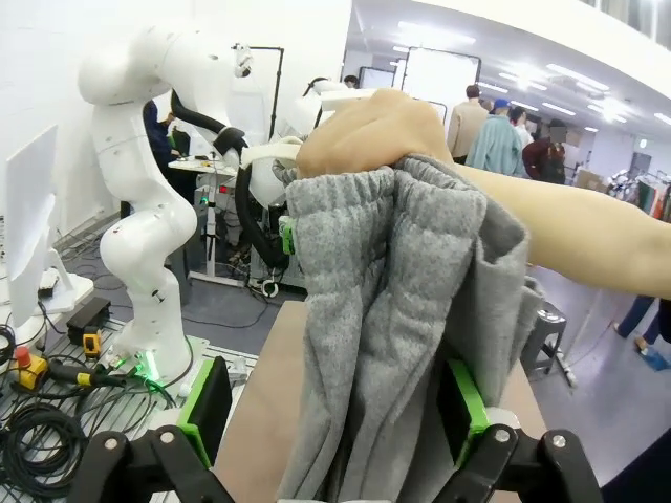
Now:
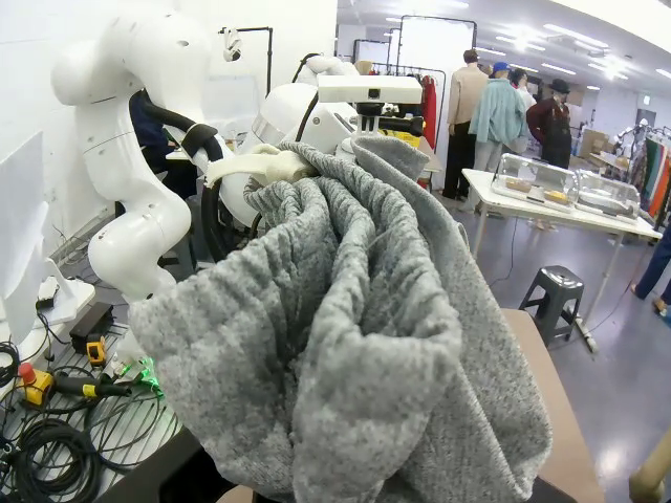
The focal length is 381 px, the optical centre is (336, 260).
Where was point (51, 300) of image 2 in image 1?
[51, 290]
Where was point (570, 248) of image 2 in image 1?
[555, 286]
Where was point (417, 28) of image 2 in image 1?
[423, 60]
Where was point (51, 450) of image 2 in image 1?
[41, 432]
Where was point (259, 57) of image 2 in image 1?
[268, 76]
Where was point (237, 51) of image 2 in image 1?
[247, 68]
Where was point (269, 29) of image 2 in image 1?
[281, 50]
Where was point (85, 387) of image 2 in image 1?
[80, 375]
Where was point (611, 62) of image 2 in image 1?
[610, 105]
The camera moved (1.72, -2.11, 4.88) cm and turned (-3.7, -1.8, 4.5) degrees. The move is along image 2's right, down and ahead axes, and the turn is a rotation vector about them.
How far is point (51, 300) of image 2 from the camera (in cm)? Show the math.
Same point in image 1: (51, 290)
Lens distortion: too large to triangulate
Estimated depth ≈ 84.1 cm
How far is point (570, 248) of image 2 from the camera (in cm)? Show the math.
Same point in image 1: (555, 286)
Lens distortion: too large to triangulate
Estimated depth ≈ 327.0 cm
